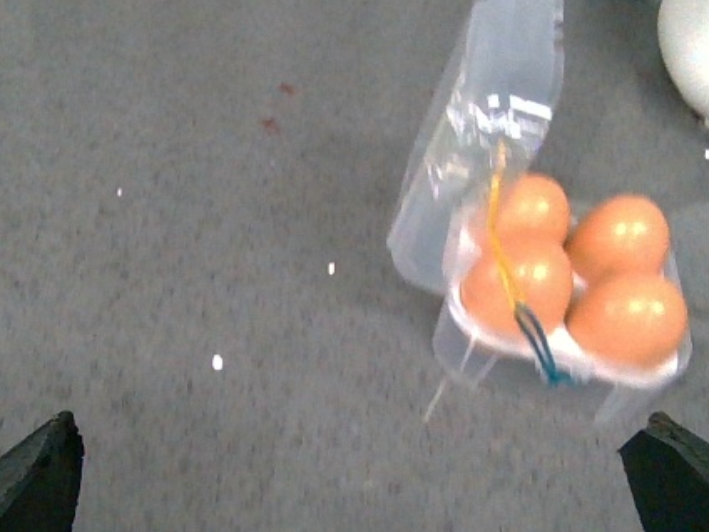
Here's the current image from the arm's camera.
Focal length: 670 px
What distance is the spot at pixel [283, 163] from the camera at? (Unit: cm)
Measured from the camera, the spot at pixel [283, 163] is 38.9 centimetres away.
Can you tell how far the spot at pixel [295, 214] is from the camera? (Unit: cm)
Seen from the camera, the spot at pixel [295, 214] lies at a depth of 35.6 centimetres.
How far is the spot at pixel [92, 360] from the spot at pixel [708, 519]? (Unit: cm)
The distance separating the spot at pixel [92, 360] and the spot at pixel [708, 519] is roughly 23.7 centimetres.
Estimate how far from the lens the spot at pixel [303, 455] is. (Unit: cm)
The z-distance from the camera to the spot at pixel [303, 455] is 25.3 centimetres.
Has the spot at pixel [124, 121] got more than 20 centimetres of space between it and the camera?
yes
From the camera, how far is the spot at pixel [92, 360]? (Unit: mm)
From where the picture was taken, the spot at pixel [92, 360] is about 267 millimetres away.
